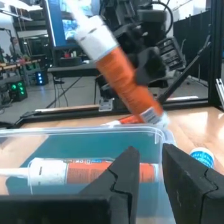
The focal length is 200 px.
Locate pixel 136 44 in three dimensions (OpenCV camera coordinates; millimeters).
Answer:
(47, -127, 375)

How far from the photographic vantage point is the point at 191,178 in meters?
0.065

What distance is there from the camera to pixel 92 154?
267 mm

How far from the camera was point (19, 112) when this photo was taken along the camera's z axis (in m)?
3.690

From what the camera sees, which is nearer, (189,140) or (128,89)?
(128,89)

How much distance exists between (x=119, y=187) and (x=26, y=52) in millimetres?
5506

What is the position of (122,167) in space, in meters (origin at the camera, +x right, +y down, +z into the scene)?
(0.004, 0.021, 0.076)

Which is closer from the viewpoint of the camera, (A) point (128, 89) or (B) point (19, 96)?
(A) point (128, 89)

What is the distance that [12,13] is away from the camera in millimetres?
4810

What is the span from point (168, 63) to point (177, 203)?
1.057 feet

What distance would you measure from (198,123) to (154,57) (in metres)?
0.386

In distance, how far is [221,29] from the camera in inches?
26.80

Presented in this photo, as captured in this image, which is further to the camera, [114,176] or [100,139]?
[100,139]

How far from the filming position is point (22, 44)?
4.931m

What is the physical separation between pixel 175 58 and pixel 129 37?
0.307ft

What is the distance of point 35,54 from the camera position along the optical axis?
5.036 metres

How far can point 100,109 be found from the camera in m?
0.806
